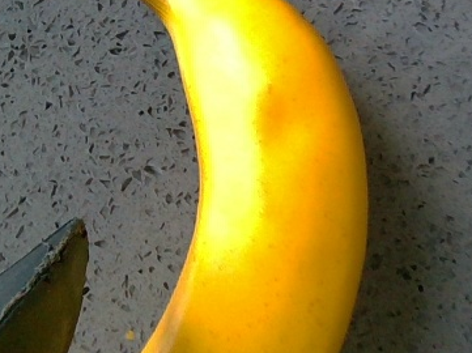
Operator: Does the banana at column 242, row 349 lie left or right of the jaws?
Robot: left
